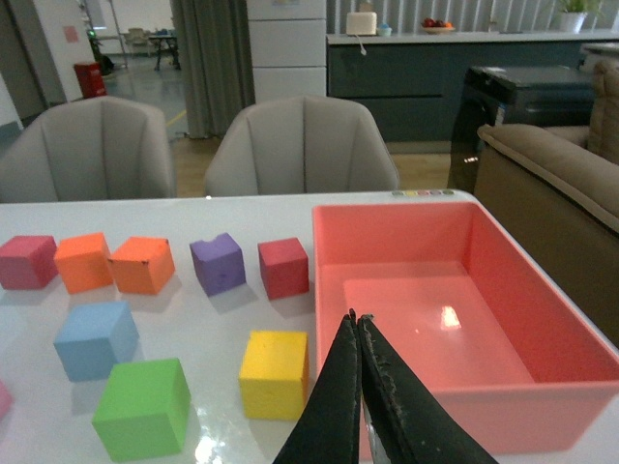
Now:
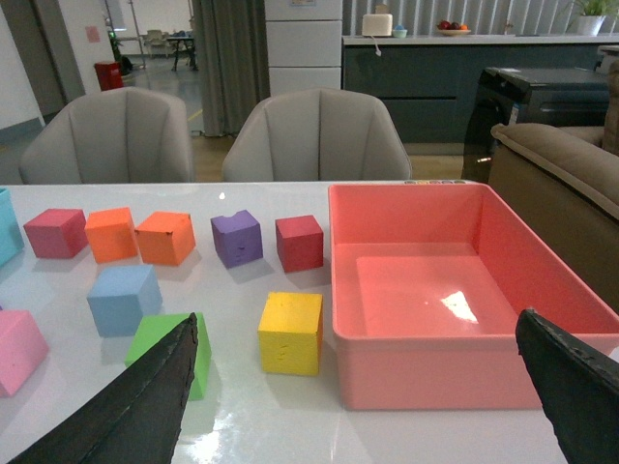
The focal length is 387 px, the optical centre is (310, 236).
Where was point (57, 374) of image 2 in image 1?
[21, 429]
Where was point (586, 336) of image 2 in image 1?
[583, 385]
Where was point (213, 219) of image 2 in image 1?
[192, 245]
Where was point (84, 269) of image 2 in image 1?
[55, 301]
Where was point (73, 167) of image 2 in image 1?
[47, 181]
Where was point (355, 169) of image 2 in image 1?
[341, 178]
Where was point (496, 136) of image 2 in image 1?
[483, 138]
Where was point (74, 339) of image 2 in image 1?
[43, 385]
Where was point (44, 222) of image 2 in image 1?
[11, 252]
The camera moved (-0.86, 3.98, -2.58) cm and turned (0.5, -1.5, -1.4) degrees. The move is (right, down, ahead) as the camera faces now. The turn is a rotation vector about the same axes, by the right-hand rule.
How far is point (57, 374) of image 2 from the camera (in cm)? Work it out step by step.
Match in image 1: (21, 429)
Lens distortion: small
Corrected for the turn = (21, 429) rotated by (-0.5, 1.5, 1.4) degrees = (31, 423)
Disparity in y = 423 − 374 = 49 px
Pixels from centre = 423 − 236 = 187 px
Depth = (focal length × move down − pixels from centre × move ahead) / disparity = (387 × 3.98 − 187 × (-2.58)) / 49 = (1540.26 − (-482.46)) / 49 = 2022.72 / 49 = 41.3 cm
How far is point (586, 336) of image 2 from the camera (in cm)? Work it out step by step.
Match in image 1: (583, 385)
Lens distortion: small
Corrected for the turn = (583, 385) rotated by (-0.5, 1.5, 1.4) degrees = (596, 399)
Disparity in y = 399 − 336 = 63 px
Pixels from centre = 399 − 236 = 163 px
Depth = (focal length × move down − pixels from centre × move ahead) / disparity = (387 × 3.98 − 163 × (-2.58)) / 63 = (1540.26 − (-420.54)) / 63 = 1960.8 / 63 = 31.1 cm
